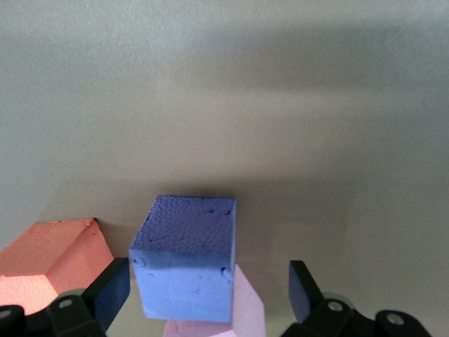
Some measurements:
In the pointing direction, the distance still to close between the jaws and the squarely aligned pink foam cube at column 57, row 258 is 20 mm.
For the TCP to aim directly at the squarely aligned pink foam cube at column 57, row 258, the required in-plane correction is 106 mm left and 1 mm up.
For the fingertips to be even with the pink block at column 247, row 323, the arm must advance 37 mm.
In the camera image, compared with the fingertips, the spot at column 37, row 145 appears higher.
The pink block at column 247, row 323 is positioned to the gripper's right.
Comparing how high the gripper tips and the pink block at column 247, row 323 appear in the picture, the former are higher.
